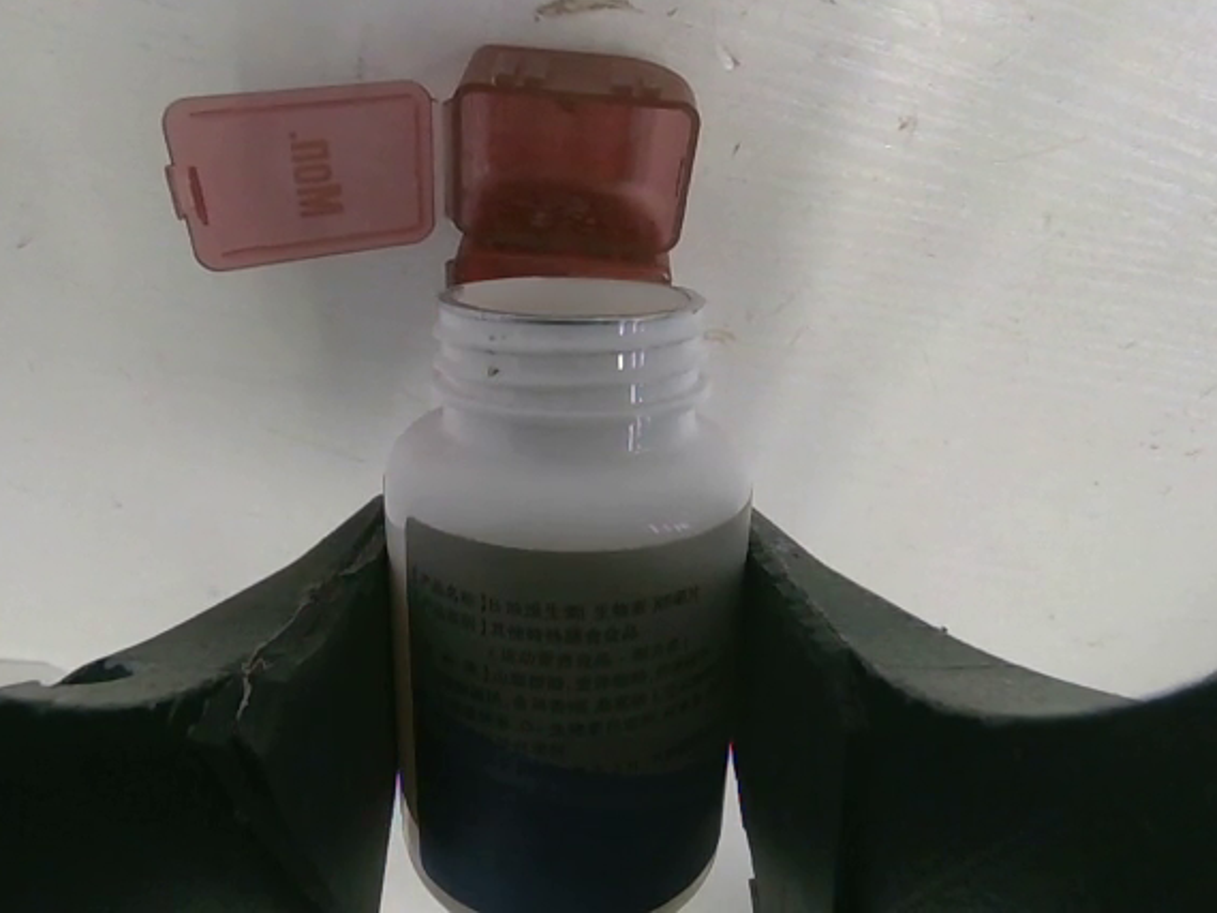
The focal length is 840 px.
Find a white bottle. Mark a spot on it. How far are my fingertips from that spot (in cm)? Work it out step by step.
Where the fingertips would meet: pixel (568, 510), depth ≈ 14.9 cm
White bottle: pixel (570, 505), depth ≈ 9.7 cm
Ahead = object depth − fingertip depth = 9.7 − 14.9 = -5.2 cm
Right of the fingertips ≈ 0.0 cm
Down from the fingertips ≈ -0.7 cm
Straight-line distance = √(ahead² + right² + down²) = √((-5.2)² + 0.0² + (-0.7)²) = 5.2 cm
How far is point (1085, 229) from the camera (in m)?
0.159
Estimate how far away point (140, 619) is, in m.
0.266
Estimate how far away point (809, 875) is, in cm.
8.4
